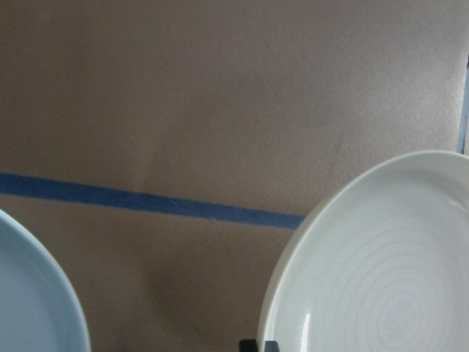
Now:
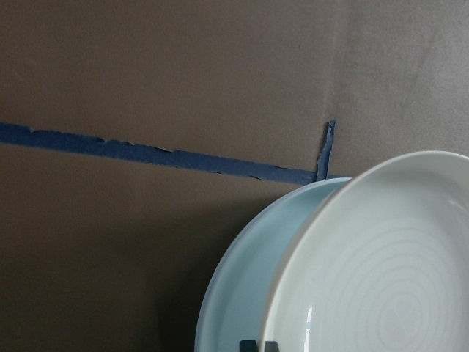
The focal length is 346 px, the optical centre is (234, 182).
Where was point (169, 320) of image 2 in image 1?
out of view
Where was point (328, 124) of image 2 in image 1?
out of view
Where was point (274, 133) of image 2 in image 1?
out of view
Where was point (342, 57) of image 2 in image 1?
out of view
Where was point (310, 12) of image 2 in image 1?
out of view
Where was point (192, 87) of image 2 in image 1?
out of view
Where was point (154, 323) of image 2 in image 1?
out of view
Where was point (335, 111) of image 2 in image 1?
out of view
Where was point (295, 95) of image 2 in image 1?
out of view
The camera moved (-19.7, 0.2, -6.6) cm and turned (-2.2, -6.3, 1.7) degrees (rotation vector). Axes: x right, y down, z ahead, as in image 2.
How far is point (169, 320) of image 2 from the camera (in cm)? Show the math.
Same point in image 1: out of view, so can't triangulate
Estimated depth ≈ 19.8 cm
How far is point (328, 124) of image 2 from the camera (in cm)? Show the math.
Same point in image 1: out of view, so can't triangulate
Estimated depth ≈ 22.9 cm
